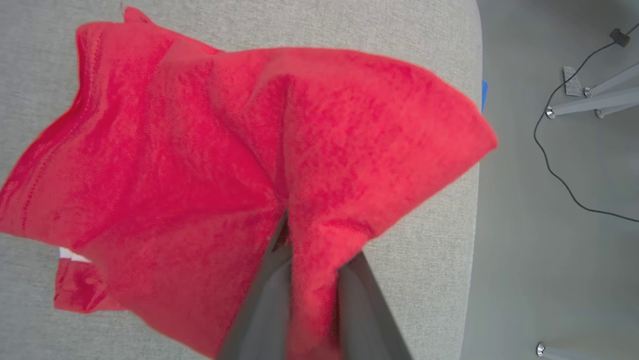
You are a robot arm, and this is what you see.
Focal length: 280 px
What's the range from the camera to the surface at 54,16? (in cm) 16.3 cm
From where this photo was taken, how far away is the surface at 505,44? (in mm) 970 mm
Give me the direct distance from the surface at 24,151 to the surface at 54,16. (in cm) 9.0 cm
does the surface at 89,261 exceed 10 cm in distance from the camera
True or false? True
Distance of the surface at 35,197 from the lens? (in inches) 5.8 in
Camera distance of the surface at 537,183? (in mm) 937 mm
